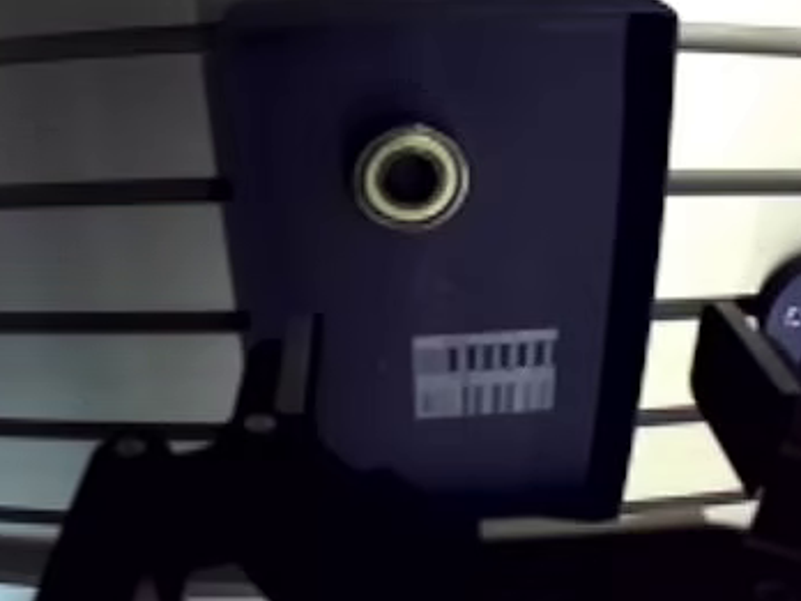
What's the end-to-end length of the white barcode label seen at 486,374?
roughly 51 millimeters
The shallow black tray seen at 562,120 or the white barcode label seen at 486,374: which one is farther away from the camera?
the white barcode label
